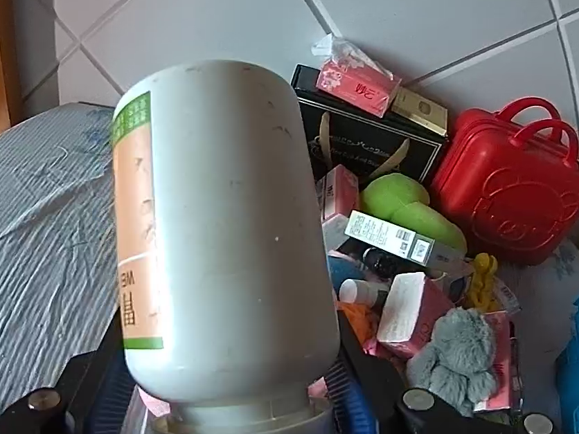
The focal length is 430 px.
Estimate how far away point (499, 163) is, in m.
0.562
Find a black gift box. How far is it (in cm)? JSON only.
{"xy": [374, 136], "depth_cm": 65.6}
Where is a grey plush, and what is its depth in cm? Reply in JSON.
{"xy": [460, 358], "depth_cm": 37.6}
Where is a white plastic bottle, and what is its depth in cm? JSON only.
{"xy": [221, 226], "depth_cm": 8.5}
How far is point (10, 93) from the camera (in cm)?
78.5
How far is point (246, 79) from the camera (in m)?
0.098
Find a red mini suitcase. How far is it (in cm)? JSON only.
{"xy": [512, 185], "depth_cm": 57.5}
